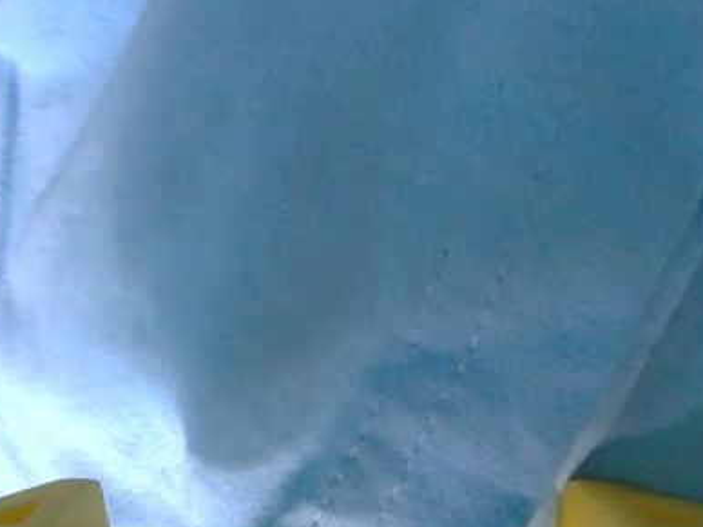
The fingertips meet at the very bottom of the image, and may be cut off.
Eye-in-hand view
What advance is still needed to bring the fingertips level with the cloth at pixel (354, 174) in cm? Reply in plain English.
About 2.5 centimetres.
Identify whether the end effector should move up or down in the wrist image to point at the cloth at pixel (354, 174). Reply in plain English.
It has to go up to point at the cloth at pixel (354, 174).
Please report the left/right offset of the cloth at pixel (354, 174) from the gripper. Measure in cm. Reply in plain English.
Just about 0.3 centimetres right.
